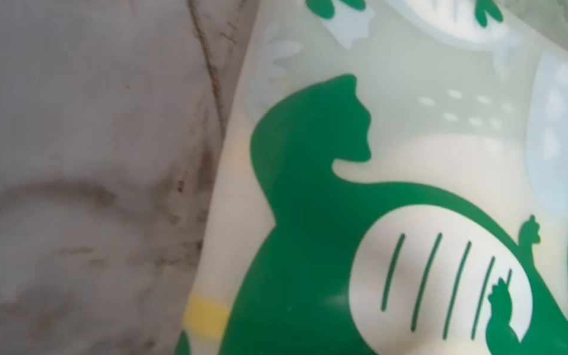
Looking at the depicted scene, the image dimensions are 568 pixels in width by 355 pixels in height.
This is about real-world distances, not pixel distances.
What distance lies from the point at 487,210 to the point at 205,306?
8.5 cm

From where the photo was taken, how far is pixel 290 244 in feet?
0.309

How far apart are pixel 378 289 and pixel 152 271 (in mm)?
60

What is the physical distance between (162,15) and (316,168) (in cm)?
5.9

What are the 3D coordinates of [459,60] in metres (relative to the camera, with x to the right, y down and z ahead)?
(0.053, -0.033, 0.113)

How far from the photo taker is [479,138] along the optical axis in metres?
0.117

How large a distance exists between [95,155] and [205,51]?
39 millimetres

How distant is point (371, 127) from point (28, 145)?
8.2 cm

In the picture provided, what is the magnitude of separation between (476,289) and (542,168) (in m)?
0.048

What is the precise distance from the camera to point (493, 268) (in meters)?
0.118

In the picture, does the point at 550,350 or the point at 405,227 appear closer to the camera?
the point at 405,227

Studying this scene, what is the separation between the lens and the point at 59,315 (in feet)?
0.340

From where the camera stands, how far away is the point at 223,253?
0.093 metres

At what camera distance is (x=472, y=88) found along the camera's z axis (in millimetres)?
116

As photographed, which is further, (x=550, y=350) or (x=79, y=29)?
(x=550, y=350)

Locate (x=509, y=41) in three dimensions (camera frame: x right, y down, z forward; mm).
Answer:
(74, -41, 122)

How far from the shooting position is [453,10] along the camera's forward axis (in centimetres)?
11.2

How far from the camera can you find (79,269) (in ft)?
0.345

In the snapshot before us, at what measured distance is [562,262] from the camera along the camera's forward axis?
13.3 cm

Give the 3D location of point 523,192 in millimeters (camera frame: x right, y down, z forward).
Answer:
(79, 5, 125)

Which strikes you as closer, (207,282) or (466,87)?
(207,282)
